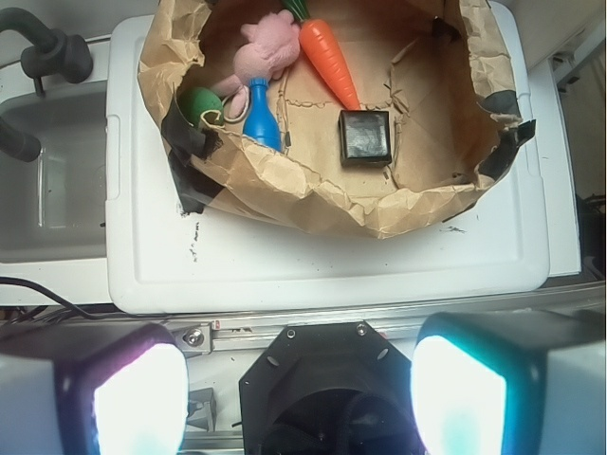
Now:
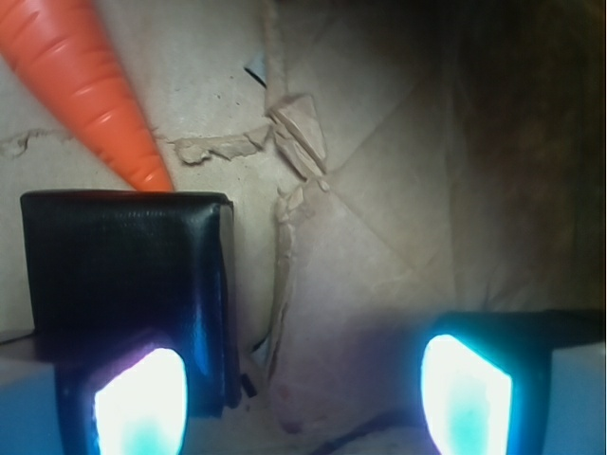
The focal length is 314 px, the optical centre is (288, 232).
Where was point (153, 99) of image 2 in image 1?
[358, 95]
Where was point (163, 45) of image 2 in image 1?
[360, 80]
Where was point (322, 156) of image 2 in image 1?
[407, 107]
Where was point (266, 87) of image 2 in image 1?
[389, 90]
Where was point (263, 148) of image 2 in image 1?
[389, 106]
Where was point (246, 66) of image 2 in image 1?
[383, 84]
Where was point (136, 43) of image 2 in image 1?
[353, 80]
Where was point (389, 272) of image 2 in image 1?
[430, 140]
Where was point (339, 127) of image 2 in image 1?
[411, 99]
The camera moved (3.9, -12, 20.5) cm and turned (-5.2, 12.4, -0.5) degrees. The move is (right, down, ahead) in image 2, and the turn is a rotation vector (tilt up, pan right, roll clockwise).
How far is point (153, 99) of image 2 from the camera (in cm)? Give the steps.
Match in image 1: (358, 95)
Lens distortion: small
Corrected for the turn = (358, 95) rotated by (5.2, -12.4, 0.5) degrees = (292, 64)
Shift in x = 292 - 153 = 139 px
Pixels from centre = 292 - 288 = 4 px
Depth = (focal length * move right - pixels from centre * move ahead) / shift = (314 * 3.9 - 4 * 20.5) / 139 = (1224.6 - 82) / 139 = 1142.6 / 139 = 8.2 cm
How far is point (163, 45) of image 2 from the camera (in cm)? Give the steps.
Match in image 1: (360, 80)
Lens distortion: too large to triangulate
Estimated depth ≈ 7.8 cm
